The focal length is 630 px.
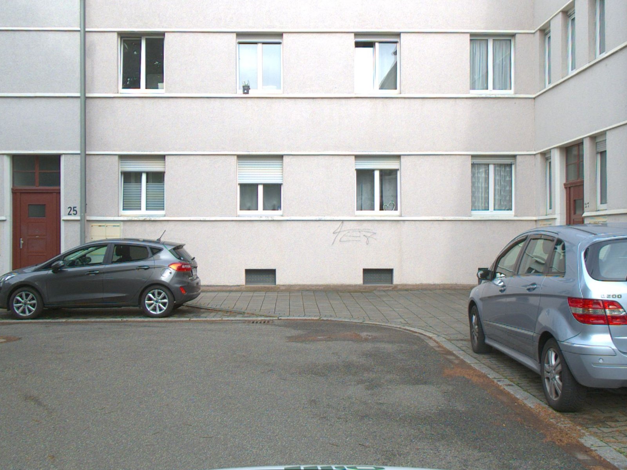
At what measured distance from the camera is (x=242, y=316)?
12194mm

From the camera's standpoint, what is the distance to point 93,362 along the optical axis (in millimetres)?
7439

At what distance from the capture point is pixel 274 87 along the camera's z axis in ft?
54.2

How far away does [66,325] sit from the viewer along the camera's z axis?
36.9ft

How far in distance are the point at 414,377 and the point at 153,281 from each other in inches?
260

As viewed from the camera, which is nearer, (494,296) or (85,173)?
(494,296)

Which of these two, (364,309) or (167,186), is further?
(167,186)

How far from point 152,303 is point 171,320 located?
59 cm

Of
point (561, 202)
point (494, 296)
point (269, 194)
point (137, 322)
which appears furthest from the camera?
point (269, 194)

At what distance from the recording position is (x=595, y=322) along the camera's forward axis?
17.2ft

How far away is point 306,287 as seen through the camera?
16197mm

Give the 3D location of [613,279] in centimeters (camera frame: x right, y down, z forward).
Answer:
(246, 35, 525)

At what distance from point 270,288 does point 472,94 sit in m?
7.15

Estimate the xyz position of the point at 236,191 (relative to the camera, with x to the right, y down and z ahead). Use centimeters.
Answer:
(-199, -106, 1620)

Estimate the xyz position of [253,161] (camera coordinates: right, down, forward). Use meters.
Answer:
(-1.56, -1.81, 16.34)

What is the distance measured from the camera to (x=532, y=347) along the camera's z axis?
20.9ft

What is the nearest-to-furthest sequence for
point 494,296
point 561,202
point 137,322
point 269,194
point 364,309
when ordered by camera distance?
point 494,296, point 137,322, point 364,309, point 561,202, point 269,194

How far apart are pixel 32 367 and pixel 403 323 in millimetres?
6176

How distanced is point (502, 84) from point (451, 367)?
11.2 metres

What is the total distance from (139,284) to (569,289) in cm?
848

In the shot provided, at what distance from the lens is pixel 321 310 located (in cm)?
1268

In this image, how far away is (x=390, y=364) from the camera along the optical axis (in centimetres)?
750

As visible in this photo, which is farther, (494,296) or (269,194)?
(269,194)
